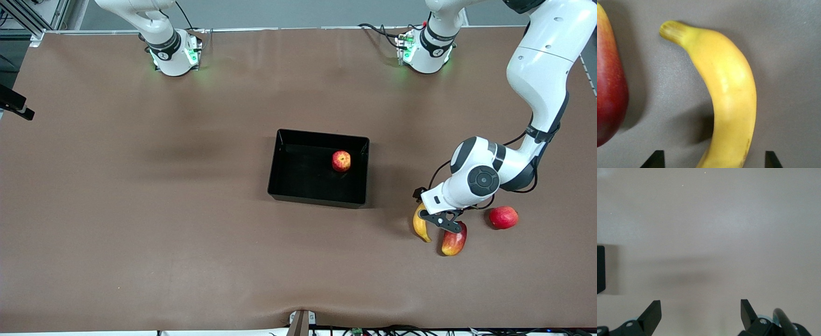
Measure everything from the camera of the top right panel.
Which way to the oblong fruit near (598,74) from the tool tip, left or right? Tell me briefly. Relative to the gripper, the oblong fruit near (598,74) is on the left.
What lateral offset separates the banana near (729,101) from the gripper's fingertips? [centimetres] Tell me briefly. The side-to-side move that centers the gripper on the banana near (729,101) is 1.3 centimetres right.
